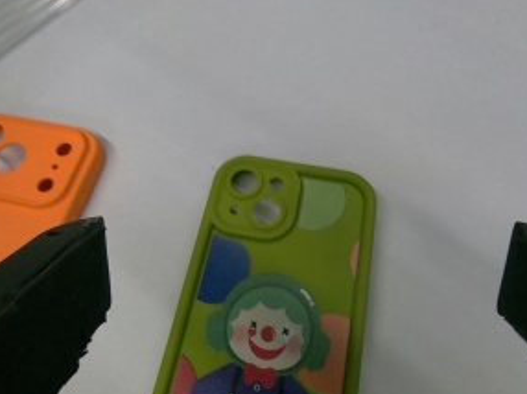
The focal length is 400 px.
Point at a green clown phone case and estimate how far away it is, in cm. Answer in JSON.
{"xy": [262, 359], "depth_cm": 15.4}
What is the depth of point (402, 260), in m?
0.179
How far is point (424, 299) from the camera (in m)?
0.172
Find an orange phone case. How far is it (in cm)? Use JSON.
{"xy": [11, 185], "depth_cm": 19.0}
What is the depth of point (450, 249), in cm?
18.0
